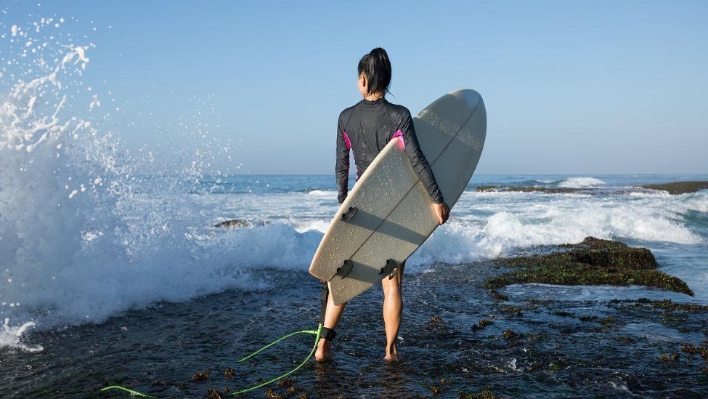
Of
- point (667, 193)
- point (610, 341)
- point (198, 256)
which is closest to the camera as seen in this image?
point (610, 341)

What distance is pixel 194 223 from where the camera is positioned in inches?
315

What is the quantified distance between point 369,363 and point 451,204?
4.89 ft

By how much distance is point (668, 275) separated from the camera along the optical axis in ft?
25.3

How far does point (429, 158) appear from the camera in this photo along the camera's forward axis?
13.5 ft

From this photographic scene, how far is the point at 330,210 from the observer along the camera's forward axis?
2253 centimetres

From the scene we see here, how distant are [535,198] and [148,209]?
2992cm

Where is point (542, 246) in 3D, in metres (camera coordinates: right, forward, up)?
(4.94, 12.48, -1.22)

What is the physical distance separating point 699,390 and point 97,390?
417 centimetres

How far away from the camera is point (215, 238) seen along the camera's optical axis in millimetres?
8688

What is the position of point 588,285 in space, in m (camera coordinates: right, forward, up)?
(3.65, 7.41, -1.34)

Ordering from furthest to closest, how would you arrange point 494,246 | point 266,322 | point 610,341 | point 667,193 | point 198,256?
1. point 667,193
2. point 494,246
3. point 198,256
4. point 266,322
5. point 610,341

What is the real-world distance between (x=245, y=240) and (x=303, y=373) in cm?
577

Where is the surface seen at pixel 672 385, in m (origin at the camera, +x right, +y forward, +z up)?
(2.24, 3.36, -1.31)

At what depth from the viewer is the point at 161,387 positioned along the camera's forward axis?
11.3ft

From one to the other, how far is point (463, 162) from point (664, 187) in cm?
4460

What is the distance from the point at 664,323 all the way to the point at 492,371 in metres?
2.55

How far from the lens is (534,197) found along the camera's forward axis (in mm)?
33750

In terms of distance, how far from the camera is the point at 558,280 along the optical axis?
773cm

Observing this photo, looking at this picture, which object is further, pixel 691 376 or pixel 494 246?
pixel 494 246

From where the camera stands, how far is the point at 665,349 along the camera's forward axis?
4.12 m

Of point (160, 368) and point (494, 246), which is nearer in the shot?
point (160, 368)
